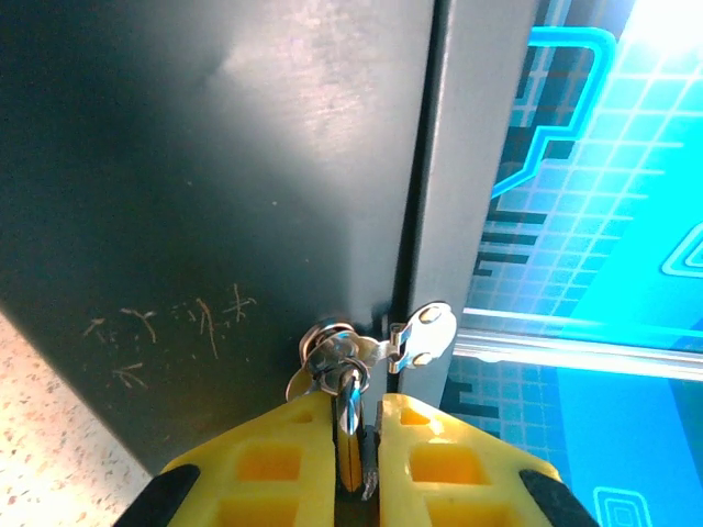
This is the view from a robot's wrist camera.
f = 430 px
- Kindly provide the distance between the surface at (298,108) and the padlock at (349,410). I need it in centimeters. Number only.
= 5.5
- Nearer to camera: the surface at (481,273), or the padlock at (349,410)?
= padlock at (349,410)
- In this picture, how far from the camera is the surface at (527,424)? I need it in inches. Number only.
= 28.5
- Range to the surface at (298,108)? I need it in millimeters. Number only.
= 63
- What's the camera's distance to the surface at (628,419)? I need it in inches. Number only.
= 28.2
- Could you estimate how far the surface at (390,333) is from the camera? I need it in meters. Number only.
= 0.098
